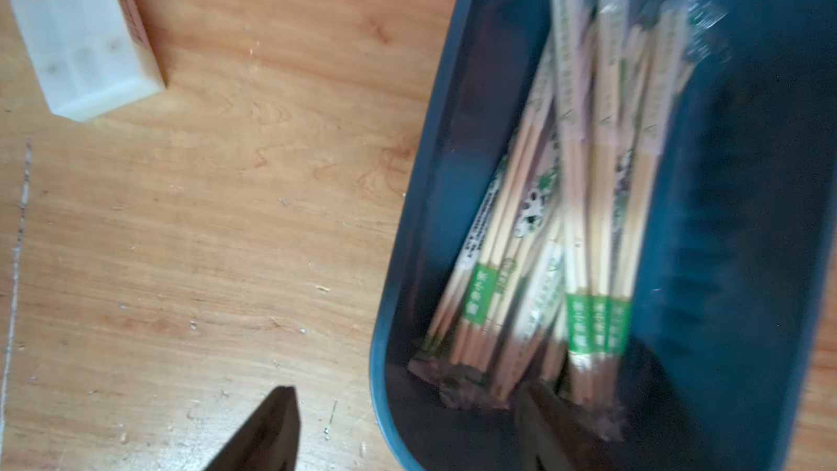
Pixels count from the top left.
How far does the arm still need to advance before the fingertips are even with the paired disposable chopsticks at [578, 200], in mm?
108 millimeters along the approach axis.
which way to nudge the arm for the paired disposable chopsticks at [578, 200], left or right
Right!
